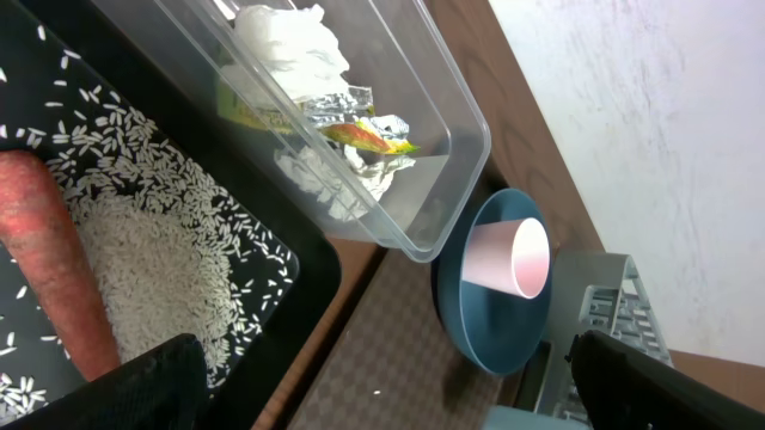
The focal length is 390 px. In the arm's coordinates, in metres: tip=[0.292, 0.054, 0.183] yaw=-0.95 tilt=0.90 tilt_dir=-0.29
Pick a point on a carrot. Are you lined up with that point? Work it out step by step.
Carrot: pixel (38, 232)
Going straight down, the gripper lands at: (159, 279)
Error right in the image ~ -0.055 m
Error up in the image ~ 0.027 m
Image right, in the arm's axes = (cos(yaw), sin(yaw)) = (cos(-0.95), sin(-0.95)) = (0.582, -0.813)
Image up, in the arm's axes = (-sin(yaw), cos(yaw)) = (0.813, 0.582)
Move = error right * image right + error up * image up = -0.055 * (0.582, -0.813) + 0.027 * (0.813, 0.582) = (-0.010, 0.060) m
Target = tip + move = (0.292, 0.054) + (-0.010, 0.060) = (0.282, 0.114) m
Distance to move = sqrt((-0.010)**2 + 0.060**2) = 0.061 m
Lined up (within 0.02 m)? 0.061 >= 0.02, so no
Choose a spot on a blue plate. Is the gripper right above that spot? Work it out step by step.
Blue plate: pixel (493, 320)
Going straight down, the gripper lands at: (159, 279)
Error right in the image ~ 0.360 m
Error up in the image ~ -0.076 m
Image right, in the arm's axes = (cos(yaw), sin(yaw)) = (cos(-0.95), sin(-0.95)) = (0.582, -0.813)
Image up, in the arm's axes = (-sin(yaw), cos(yaw)) = (0.813, 0.582)
Move = error right * image right + error up * image up = 0.360 * (0.582, -0.813) + (-0.076) * (0.813, 0.582) = (0.148, -0.337) m
Target = tip + move = (0.292, 0.054) + (0.148, -0.337) = (0.440, -0.283) m
Distance to move = sqrt(0.148**2 + (-0.337)**2) = 0.368 m
Lined up (within 0.02 m)? 0.368 >= 0.02, so no
